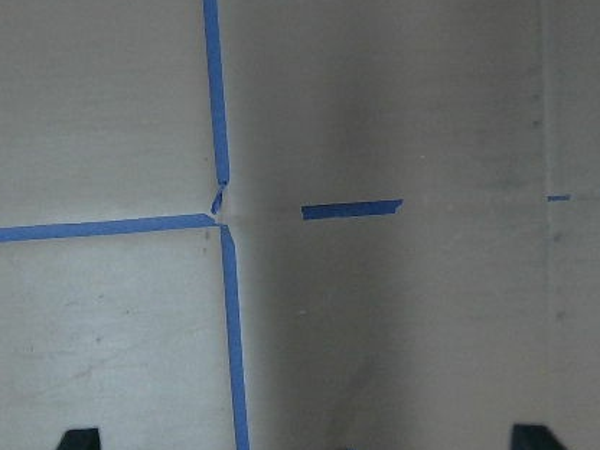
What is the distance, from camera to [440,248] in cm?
51.0

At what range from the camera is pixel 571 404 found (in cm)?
53.6

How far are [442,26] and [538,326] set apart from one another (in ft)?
0.781

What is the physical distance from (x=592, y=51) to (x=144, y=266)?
366 mm

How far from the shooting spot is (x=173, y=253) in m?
0.494

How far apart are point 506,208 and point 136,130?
28.1 cm

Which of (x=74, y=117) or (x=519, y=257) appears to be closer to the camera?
(x=74, y=117)

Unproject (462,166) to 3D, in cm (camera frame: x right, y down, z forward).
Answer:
(12.0, -4.4, 50.2)

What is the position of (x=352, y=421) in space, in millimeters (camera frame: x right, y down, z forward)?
(40, 151, 524)

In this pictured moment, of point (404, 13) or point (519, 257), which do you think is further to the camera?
point (519, 257)

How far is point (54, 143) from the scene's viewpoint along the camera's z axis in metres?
0.475

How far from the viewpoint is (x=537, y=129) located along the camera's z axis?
502 millimetres

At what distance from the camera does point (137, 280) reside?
49.5cm

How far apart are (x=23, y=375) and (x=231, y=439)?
0.165 meters

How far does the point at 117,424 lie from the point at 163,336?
0.078 metres

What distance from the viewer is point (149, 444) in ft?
1.688

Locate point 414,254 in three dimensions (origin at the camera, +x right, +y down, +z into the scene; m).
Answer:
(0.086, 0.022, 0.509)

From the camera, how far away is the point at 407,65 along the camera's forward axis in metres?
0.487

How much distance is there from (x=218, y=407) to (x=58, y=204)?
19.5 centimetres

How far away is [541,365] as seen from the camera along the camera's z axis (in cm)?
53.0

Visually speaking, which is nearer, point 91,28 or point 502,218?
point 91,28
